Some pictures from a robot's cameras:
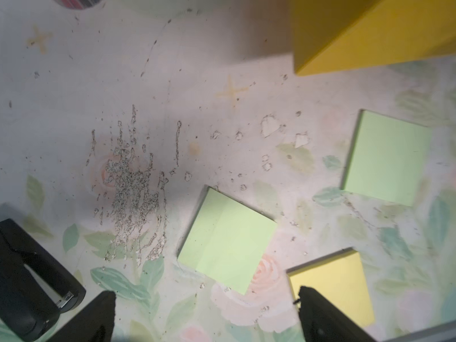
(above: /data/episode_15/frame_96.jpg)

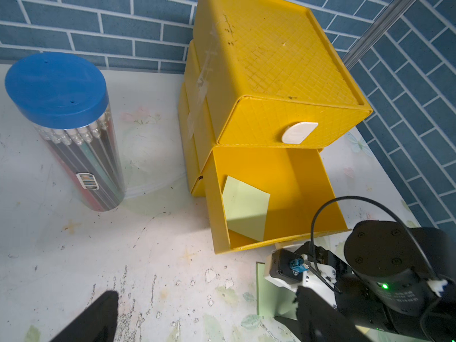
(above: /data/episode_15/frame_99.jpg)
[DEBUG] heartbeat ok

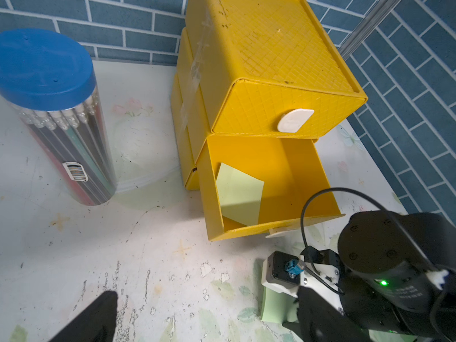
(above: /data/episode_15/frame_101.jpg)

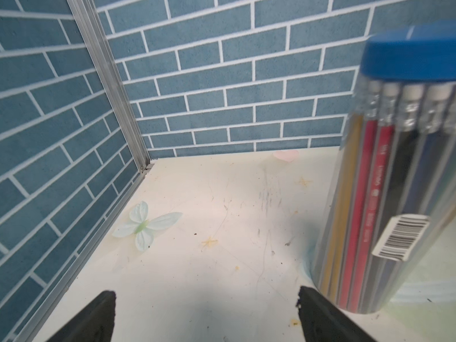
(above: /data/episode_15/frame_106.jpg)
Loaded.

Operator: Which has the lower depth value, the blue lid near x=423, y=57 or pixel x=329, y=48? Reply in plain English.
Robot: Going with the blue lid near x=423, y=57.
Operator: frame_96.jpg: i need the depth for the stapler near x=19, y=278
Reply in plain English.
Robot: 14.1 centimeters.
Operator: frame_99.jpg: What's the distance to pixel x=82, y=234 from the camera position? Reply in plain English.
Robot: Maybe 26.3 centimeters.
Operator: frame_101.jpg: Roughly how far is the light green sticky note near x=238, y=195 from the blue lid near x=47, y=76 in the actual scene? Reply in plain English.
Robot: Roughly 24.3 centimeters.
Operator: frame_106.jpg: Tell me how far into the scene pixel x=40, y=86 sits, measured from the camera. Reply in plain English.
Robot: Approximately 28.5 centimeters.
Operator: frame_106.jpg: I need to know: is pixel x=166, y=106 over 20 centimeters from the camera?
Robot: Yes.
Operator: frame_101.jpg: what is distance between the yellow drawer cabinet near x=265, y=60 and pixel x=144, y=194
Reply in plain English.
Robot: I get 25.7 centimeters.
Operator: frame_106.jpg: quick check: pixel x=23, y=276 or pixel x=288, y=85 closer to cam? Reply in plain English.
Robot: It looks like pixel x=23, y=276 is nearer.
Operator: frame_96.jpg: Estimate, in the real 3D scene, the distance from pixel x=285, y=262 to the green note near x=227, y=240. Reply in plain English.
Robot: About 6.9 centimeters apart.
